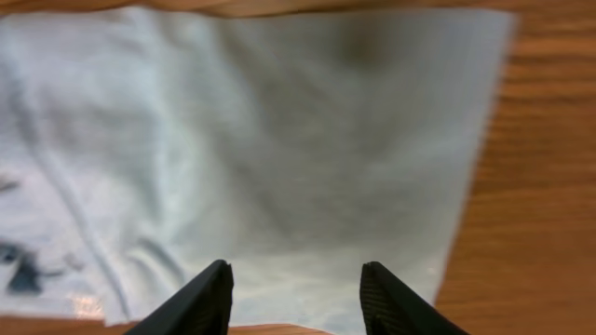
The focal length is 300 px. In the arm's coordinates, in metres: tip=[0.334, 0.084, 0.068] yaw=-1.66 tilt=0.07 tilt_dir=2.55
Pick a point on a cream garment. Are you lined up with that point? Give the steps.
Cream garment: pixel (257, 142)
Where the gripper would land: (300, 165)
Offset right in the image ≈ -0.022 m
Offset up in the image ≈ 0.013 m
Image right, in the arm's axes = (cos(yaw), sin(yaw)) = (cos(-1.66), sin(-1.66)) = (-0.089, -0.996)
Image up, in the arm's axes = (-sin(yaw), cos(yaw)) = (0.996, -0.089)
Move = offset right × image right + offset up × image up = -0.022 × (-0.089, -0.996) + 0.013 × (0.996, -0.089) = (0.015, 0.021) m
Goal = tip + move = (0.334, 0.084) + (0.015, 0.021) = (0.349, 0.105) m
Distance to move = √(0.015² + 0.021²) = 0.026 m
Lined up (within 0.02 m)? 0.026 ≥ 0.02, so no
